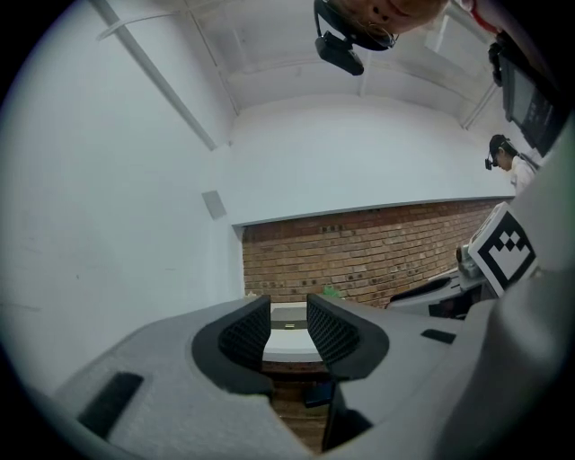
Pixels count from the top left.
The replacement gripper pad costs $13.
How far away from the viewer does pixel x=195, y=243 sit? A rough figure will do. 32 in.
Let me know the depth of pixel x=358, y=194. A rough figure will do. 38 in.
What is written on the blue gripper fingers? The gripper fingers are black, with no visible writing.
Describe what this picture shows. A wide-angle gripper camera looks out over black ribbed fingers at a room with white walls and a stretch of brick, with people wearing head-mounted gear at the upper right.
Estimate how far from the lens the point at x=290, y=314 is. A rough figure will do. 24 in.
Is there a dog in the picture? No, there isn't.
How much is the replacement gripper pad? The replacement gripper pad costs $13.
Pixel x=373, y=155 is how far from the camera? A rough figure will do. 40 in.
